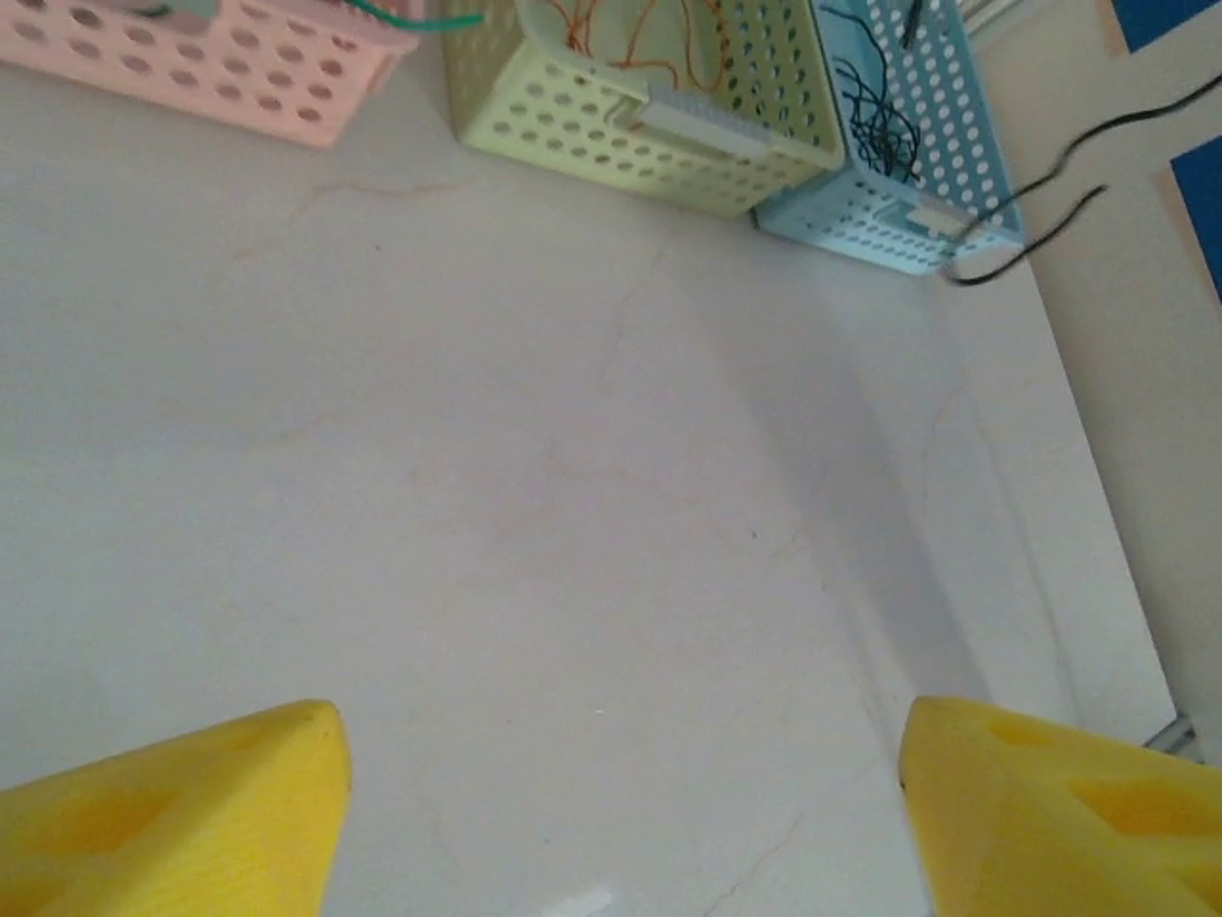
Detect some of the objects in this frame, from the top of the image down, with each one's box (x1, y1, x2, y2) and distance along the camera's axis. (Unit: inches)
1. blue plastic basket: [754, 0, 1023, 273], 19.2 in
2. light green plastic basket: [445, 0, 844, 218], 18.0 in
3. pink plastic basket: [0, 0, 418, 147], 10.6 in
4. orange wire: [546, 0, 727, 92], 17.1 in
5. black wire: [821, 6, 922, 183], 23.1 in

